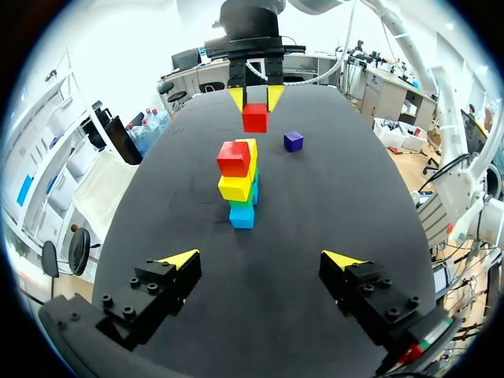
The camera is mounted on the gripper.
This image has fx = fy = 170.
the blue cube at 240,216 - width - 3.5 centimeters
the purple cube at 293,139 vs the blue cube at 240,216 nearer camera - the blue cube
